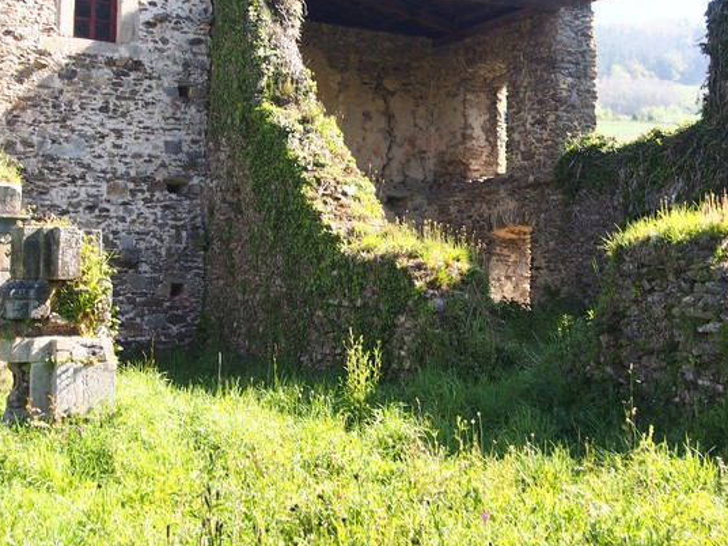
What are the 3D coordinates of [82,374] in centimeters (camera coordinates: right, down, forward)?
(-243, 86, 792)

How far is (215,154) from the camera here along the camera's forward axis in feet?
46.7

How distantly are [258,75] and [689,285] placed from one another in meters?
7.24

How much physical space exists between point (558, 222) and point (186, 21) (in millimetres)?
7368

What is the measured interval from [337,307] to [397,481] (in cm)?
482

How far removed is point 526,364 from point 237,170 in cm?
593

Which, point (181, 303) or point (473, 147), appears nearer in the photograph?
point (181, 303)

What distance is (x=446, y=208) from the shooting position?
19348 millimetres

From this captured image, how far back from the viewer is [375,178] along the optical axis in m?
19.3

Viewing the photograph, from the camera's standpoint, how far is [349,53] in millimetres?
19035

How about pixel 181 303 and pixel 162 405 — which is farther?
pixel 181 303

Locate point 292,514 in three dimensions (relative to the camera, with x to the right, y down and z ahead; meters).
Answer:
(-0.40, 1.33, 5.21)

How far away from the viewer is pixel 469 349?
9119 millimetres

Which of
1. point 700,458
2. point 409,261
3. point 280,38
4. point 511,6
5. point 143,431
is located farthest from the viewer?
point 511,6

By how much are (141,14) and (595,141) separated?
806cm

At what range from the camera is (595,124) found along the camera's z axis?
16.8m

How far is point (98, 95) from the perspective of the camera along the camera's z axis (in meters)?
13.8

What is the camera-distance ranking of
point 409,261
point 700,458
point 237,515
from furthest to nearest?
1. point 409,261
2. point 700,458
3. point 237,515

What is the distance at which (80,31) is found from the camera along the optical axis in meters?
13.8

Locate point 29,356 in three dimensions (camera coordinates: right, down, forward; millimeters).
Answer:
(-2859, 701, 7850)

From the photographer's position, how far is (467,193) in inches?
744

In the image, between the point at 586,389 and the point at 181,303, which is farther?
the point at 181,303

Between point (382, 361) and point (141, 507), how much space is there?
4.37 meters
